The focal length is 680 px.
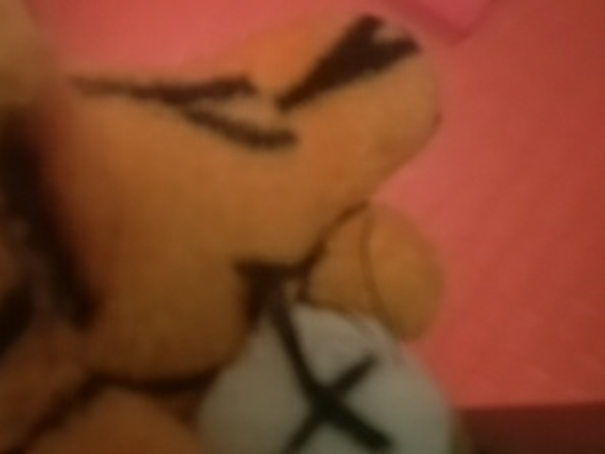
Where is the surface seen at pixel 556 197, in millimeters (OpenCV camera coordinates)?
(49, -6, 132)

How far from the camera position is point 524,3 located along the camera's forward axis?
0.436 feet

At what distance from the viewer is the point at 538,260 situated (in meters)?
0.131

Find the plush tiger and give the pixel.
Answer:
(150, 283)

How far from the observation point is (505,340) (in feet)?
0.425

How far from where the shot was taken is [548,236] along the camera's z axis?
0.132m

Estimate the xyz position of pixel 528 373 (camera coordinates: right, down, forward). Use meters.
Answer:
(0.044, 0.028, 0.130)

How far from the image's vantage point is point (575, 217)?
13.3cm

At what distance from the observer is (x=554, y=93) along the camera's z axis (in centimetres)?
13.3

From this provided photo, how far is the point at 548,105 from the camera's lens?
133mm

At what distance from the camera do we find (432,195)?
0.421 ft
